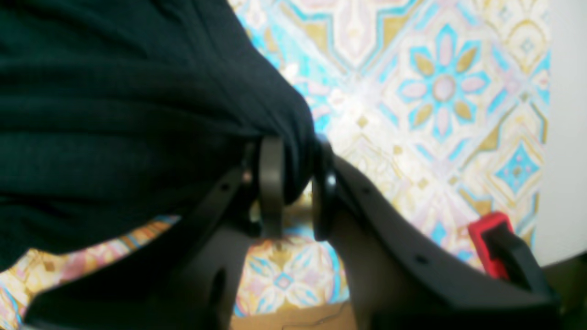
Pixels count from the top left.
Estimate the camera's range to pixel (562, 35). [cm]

17.1 cm

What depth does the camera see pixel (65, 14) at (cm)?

12.9 cm

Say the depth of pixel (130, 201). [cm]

15.0 cm

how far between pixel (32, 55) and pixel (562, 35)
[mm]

330 mm

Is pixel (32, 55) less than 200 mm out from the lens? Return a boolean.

True

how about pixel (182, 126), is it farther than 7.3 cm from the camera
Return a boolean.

True

